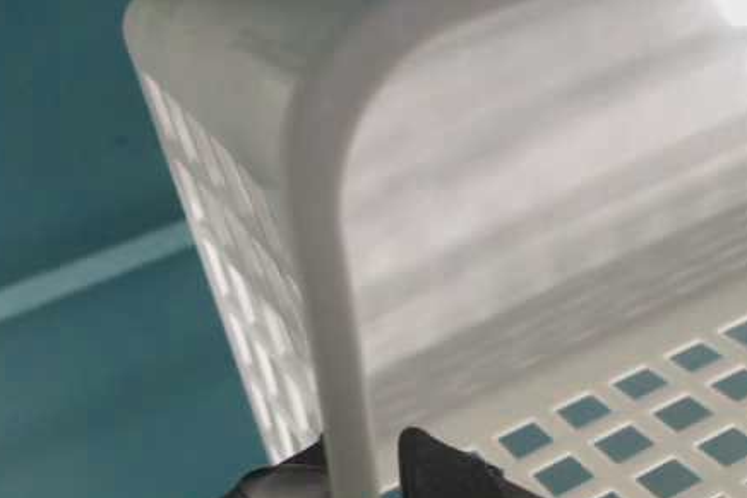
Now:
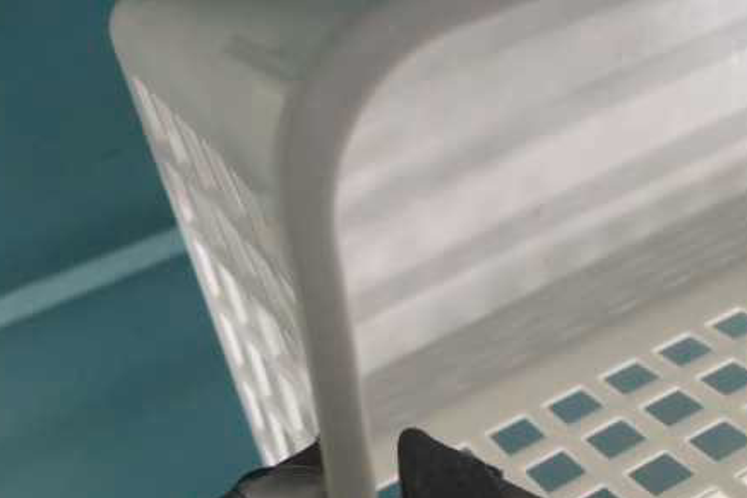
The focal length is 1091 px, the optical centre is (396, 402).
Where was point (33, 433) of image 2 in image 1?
[33, 431]
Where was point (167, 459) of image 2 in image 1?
[170, 458]
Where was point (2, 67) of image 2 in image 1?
[4, 54]
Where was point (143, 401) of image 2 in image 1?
[146, 398]
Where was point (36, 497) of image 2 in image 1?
[37, 495]
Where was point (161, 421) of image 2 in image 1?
[165, 419]
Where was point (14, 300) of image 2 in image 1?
[15, 294]
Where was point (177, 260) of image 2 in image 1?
[183, 256]
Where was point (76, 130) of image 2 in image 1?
[80, 120]
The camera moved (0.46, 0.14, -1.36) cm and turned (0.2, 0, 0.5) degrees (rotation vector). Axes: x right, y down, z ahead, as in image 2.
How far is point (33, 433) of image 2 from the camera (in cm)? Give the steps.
Match in image 1: (33, 431)
Lens distortion: small
Without the rotation = (33, 431) rotated by (-0.2, 0, -0.5) degrees = (33, 438)
Disparity in y = 438 - 433 = 5 px, too small to triangulate
Depth ≈ 53.8 cm
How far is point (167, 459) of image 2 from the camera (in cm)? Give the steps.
Match in image 1: (170, 458)
Lens distortion: small
Without the rotation = (170, 458) rotated by (-0.2, 0, -0.5) degrees = (170, 464)
Disparity in y = 464 - 459 = 5 px, too small to triangulate
Depth ≈ 57.3 cm
